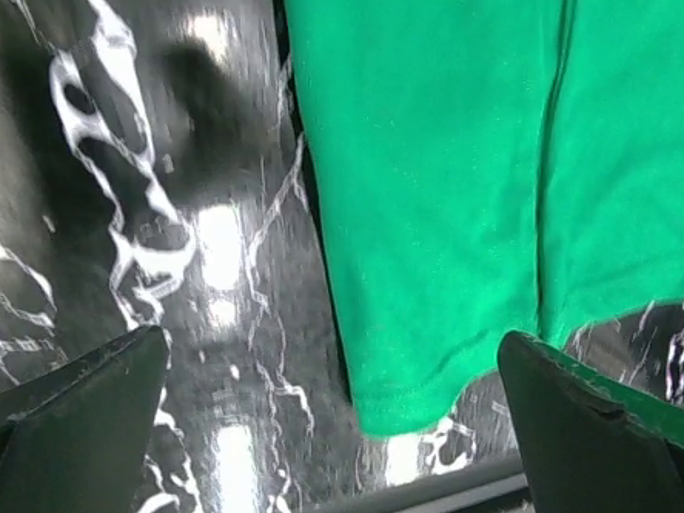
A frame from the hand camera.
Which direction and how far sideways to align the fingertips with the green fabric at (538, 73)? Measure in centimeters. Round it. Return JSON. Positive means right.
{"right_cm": 7}
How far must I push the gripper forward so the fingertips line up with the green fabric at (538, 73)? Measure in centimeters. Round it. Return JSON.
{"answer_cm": 12}
